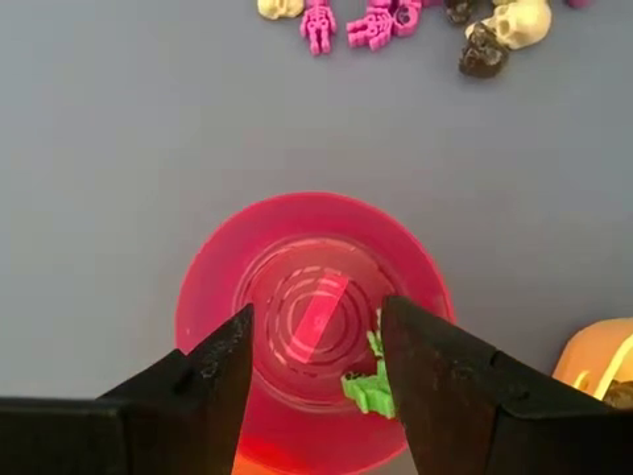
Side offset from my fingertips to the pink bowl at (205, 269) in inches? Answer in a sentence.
Lining my fingers up with the pink bowl at (205, 269) takes a sideways move of 1.5 inches left.
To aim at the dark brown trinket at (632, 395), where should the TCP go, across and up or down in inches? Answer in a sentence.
To line the gripper up with the dark brown trinket at (632, 395), it should move 5.6 inches right and 2.5 inches down.
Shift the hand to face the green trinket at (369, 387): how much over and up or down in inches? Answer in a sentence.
For a straight-on approach to the green trinket at (369, 387), shift the end effector 1.4 inches right and 2.8 inches down.
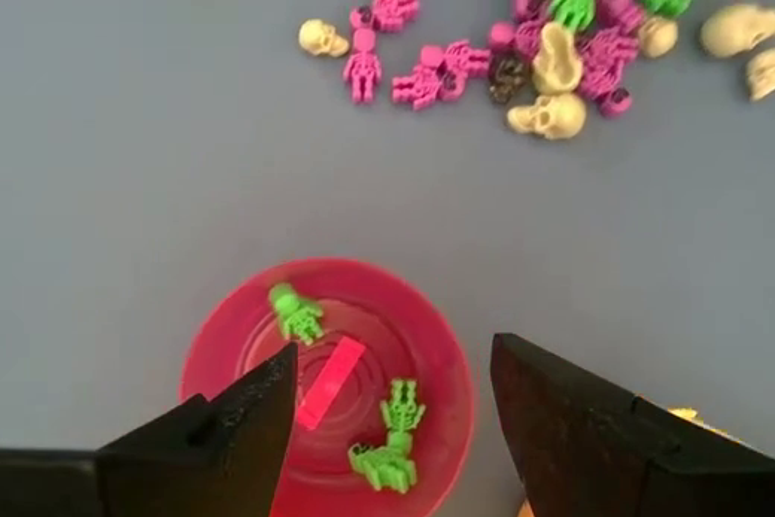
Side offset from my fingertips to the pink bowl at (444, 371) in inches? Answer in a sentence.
Lining my fingers up with the pink bowl at (444, 371) takes a sideways move of 1.4 inches right.
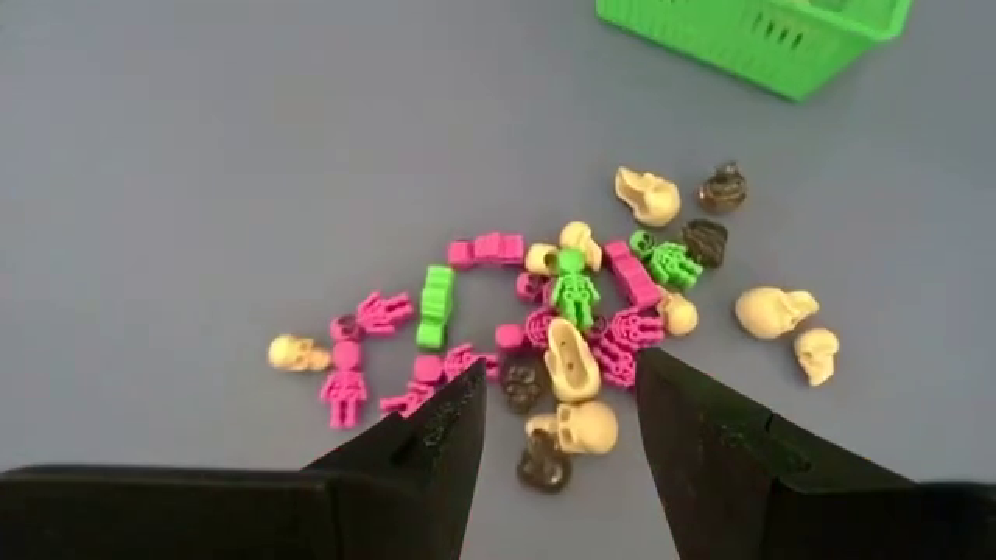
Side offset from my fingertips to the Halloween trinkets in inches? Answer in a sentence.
Lining my fingers up with the Halloween trinkets takes a sideways move of 0.6 inches right.
